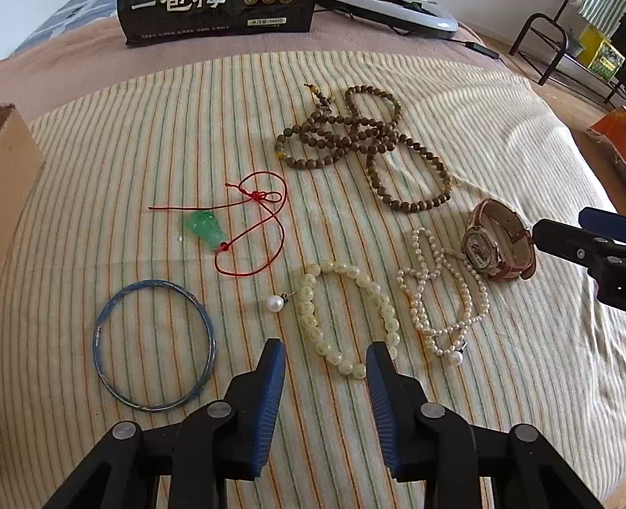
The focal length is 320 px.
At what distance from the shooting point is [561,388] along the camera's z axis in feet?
0.527

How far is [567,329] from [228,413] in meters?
0.246

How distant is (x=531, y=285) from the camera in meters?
0.197

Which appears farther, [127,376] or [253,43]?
[253,43]

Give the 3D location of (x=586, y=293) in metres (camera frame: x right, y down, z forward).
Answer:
(0.238, 0.031, 0.199)

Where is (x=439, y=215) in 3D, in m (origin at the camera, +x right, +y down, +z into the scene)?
(0.088, -0.028, 0.209)

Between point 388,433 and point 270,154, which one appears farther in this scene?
point 270,154

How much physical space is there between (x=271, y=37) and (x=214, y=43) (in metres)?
0.067

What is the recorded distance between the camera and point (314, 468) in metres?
0.129

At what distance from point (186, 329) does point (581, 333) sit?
28.4cm

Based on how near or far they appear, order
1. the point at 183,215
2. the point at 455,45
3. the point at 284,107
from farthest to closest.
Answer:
the point at 455,45 > the point at 284,107 > the point at 183,215

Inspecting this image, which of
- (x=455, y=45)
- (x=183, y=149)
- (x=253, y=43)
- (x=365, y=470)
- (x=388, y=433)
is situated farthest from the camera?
(x=455, y=45)

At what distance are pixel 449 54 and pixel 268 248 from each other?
1.349ft

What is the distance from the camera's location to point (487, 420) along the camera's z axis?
0.148 meters

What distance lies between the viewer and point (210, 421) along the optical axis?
6.9cm

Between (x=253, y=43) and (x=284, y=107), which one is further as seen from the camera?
(x=253, y=43)

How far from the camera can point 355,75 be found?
27.8 centimetres

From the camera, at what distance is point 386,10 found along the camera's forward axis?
0.339 m

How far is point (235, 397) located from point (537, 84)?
193.5 centimetres

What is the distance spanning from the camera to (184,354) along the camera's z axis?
146 millimetres

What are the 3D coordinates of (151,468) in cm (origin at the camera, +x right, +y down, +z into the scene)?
(-4.3, 5.5, 6.1)

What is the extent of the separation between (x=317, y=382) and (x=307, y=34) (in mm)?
381

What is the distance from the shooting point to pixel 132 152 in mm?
200
